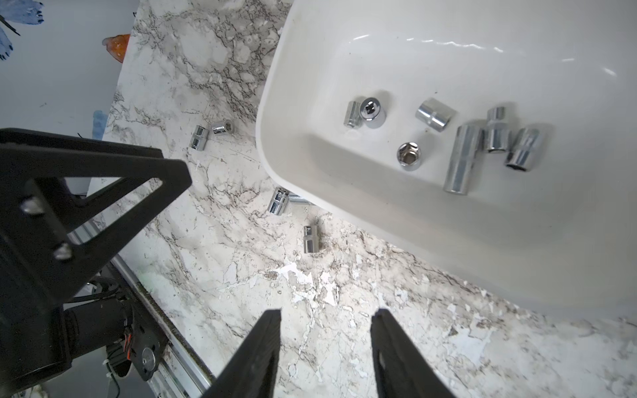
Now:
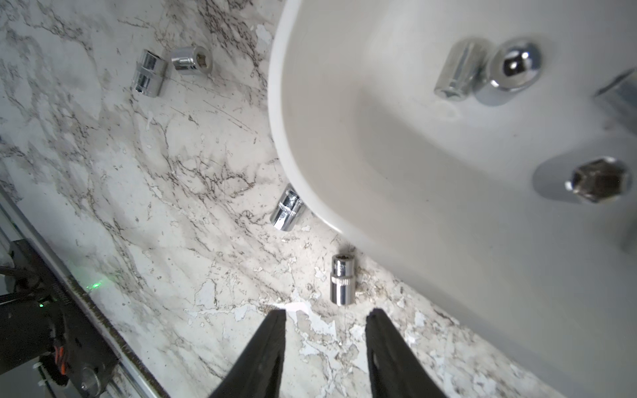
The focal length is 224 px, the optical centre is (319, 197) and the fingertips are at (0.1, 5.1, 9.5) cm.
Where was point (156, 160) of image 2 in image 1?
[201, 188]
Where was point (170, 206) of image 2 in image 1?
[208, 216]
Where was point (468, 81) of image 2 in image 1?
[357, 118]
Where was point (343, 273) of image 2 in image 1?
[309, 233]
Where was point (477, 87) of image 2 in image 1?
[363, 121]
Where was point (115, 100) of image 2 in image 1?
[177, 156]
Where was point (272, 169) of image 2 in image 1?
[269, 182]
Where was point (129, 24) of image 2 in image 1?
[188, 113]
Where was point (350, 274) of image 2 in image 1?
[314, 234]
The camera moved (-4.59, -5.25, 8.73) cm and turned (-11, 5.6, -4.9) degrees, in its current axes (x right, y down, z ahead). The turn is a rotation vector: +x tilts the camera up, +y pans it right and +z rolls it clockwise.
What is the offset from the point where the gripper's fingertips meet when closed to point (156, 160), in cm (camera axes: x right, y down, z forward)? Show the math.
In image 1: (201, 188)
Lens distortion: small
Without the rotation = (201, 188) rotated by (11, -5.6, 4.9) degrees = (170, 130)
Parallax in y = 130 − 160 = -30 px
Pixels from centre = 130 − 197 = -67 px
Depth = (focal length × move down − pixels from centre × move ahead) / parallax = (224 × (-5.25) − (-67) × 8.73) / (-30) = (-1176 − (-584.91)) / (-30) = -591.09 / (-30) = 19.7 cm
Right of the camera ≈ -14.3 cm
Down from the camera ≈ -3.1 cm
Offset = (right, down, depth) − fingertips = (-14.3, -3.1, 19.7) − (0.1, 5.1, 9.5) = (-14.4, -8.2, 10.2) cm
Between the fingers? no
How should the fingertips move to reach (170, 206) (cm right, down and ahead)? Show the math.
In image 1: (208, 216)
Lens distortion: small
Without the rotation = (208, 216) rotated by (11, -5.6, 4.9) degrees = (179, 162)
Parallax in y = 162 − 206 = -44 px
Pixels from centre = 162 − 197 = -35 px
Depth = (focal length × move down − pixels from centre × move ahead) / parallax = (224 × (-5.25) − (-35) × 8.73) / (-44) = (-1176 − (-305.55)) / (-44) = -870.45 / (-44) = 19.8 cm
Right of the camera = (x − centre x) × depth / focal length = (170 − 319) × 19.8 / 224 = -13.2 cm
Down from the camera = (y − centre y) × depth / focal length = (206 − 197) × 19.8 / 224 = 0.8 cm
Offset = (right, down, depth) − fingertips = (-13.2, 0.8, 19.8) − (0.1, 5.1, 9.5) = (-13.3, -4.3, 10.3) cm
Between the fingers? no
